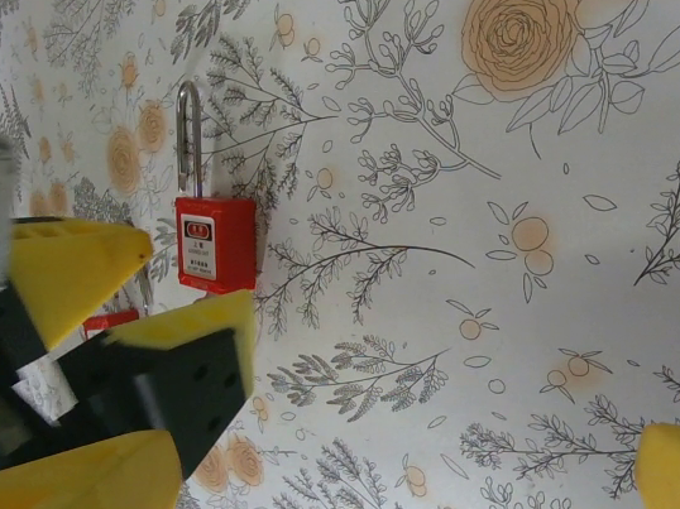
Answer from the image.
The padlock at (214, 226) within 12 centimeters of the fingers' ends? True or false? false
